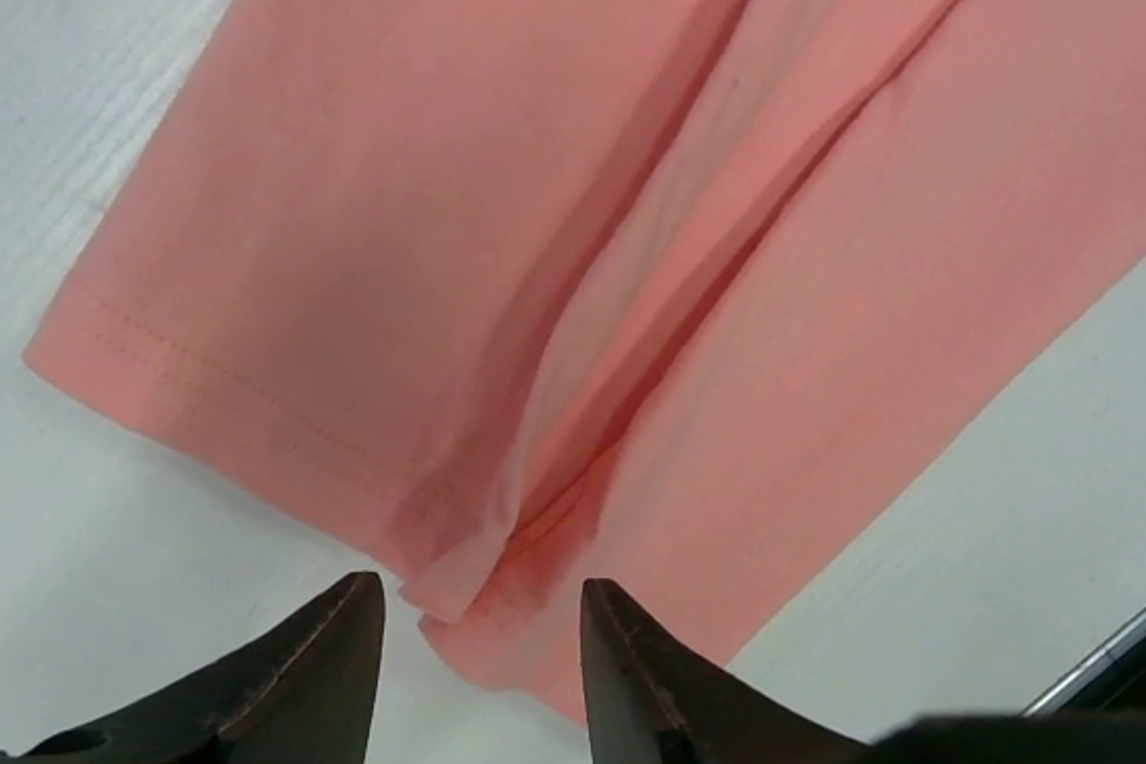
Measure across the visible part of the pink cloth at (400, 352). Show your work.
Real size ≈ 26.3 cm
Endpoints: (30, 352), (1036, 352)
Size in the image = 1036 − 30 = 1006 px
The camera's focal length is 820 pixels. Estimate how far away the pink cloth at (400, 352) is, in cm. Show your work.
Distance from the camera = focal length × real size / size in the image = 820 × 26.3 / 1006 = 21.4 cm
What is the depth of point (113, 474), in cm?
21.0
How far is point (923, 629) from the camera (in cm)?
27.4
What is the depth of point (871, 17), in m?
0.19
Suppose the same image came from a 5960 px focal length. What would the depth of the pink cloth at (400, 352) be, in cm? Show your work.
Distance from the camera = focal length × real size / size in the image = 5960 × 26.3 / 1006 = 155.8 cm
